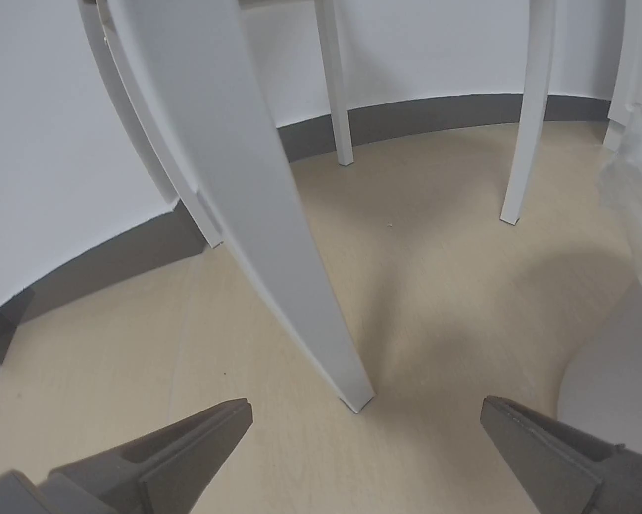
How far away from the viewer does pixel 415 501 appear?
0.449 feet

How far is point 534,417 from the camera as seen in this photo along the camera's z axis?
5.1cm

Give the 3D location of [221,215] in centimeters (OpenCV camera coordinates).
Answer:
(-2.8, -1.1, 6.9)

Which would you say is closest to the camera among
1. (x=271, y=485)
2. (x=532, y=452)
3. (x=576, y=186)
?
(x=532, y=452)

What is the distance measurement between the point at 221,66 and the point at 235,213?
1.46 inches

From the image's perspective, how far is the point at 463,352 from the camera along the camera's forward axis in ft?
0.701

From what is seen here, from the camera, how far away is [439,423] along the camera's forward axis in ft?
0.575

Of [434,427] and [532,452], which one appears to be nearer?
[532,452]

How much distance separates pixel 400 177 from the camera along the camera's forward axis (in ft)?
1.560

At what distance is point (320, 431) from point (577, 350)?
0.893 feet

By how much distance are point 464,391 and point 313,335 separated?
0.563 feet

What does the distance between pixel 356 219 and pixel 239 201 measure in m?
0.352

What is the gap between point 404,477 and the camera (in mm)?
153

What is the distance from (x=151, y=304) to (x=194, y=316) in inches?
4.65

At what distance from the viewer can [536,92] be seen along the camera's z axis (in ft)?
0.635

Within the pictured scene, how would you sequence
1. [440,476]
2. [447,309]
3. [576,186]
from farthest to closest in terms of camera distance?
[576,186] → [447,309] → [440,476]

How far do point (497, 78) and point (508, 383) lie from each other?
2.555 ft

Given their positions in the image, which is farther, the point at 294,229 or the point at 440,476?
the point at 440,476

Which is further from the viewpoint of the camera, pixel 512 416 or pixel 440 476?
pixel 440 476

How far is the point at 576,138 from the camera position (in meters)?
0.482

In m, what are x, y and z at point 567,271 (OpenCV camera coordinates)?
(0.311, 0.014, 0.232)

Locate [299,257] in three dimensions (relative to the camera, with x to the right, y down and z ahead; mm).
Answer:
(-8, 0, 90)

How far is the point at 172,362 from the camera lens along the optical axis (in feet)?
0.975
